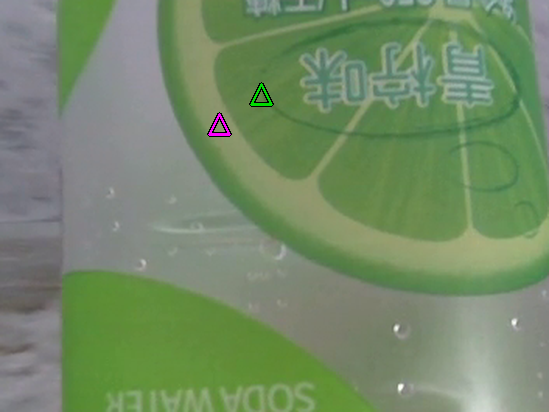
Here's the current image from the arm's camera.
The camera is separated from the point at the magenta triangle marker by 6 cm.
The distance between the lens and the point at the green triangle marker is 6 cm.
